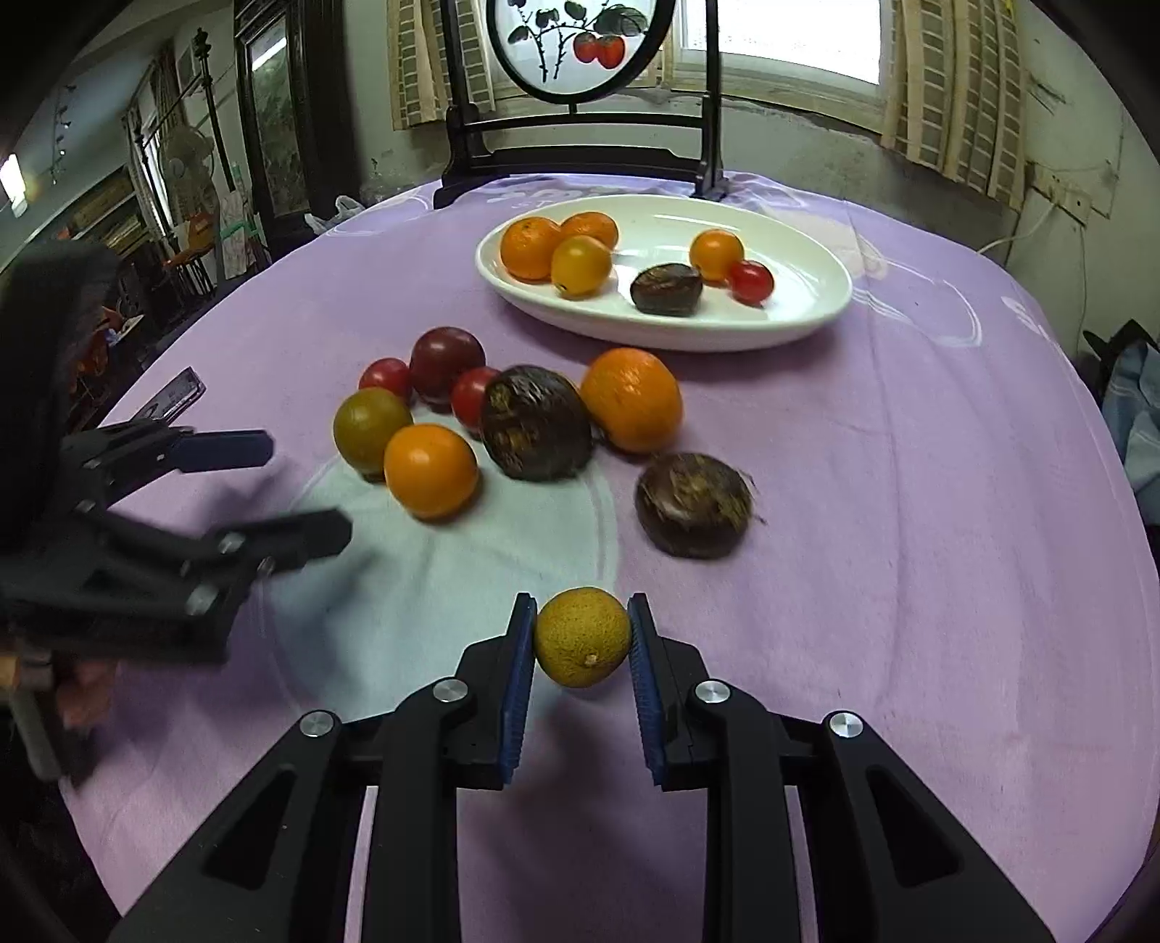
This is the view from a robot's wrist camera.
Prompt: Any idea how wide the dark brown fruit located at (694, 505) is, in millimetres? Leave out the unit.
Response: 41

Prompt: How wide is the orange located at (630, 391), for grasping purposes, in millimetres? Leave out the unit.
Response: 34

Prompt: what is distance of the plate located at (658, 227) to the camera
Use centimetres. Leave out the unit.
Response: 33.6

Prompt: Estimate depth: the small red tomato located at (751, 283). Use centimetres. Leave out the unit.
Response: 24.2

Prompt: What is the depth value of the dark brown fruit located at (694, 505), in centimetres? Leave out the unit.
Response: 14.4

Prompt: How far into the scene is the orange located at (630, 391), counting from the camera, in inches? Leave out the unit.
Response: 6.4

